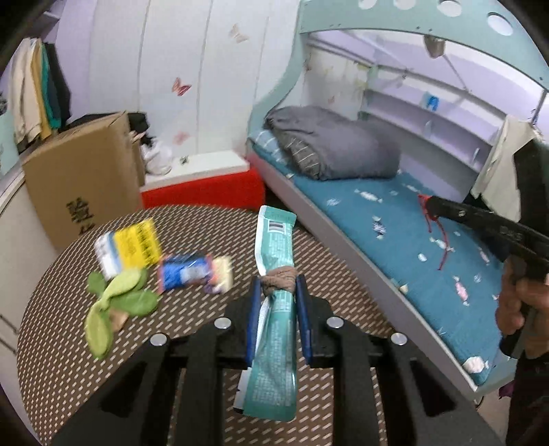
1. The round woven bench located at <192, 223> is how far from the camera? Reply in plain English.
Close to 33.6 centimeters.
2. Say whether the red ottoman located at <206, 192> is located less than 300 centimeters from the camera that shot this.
yes
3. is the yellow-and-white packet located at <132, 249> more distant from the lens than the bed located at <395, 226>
no
